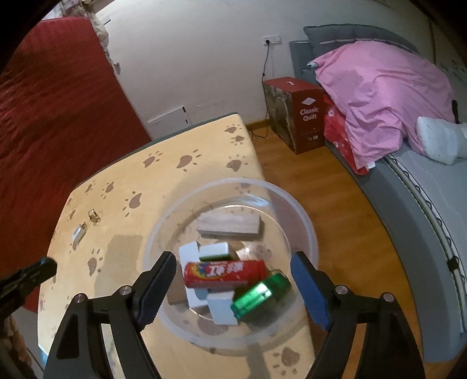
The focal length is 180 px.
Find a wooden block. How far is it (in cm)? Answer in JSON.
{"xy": [214, 223], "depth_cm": 25.4}
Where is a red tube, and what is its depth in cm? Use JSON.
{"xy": [222, 275], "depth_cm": 18.0}
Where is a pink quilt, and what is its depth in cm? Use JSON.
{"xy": [370, 96], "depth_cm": 60.1}
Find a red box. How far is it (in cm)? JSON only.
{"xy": [295, 103], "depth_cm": 102.2}
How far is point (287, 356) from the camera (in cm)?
14.0
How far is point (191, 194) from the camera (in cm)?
27.8
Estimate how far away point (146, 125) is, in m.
1.514
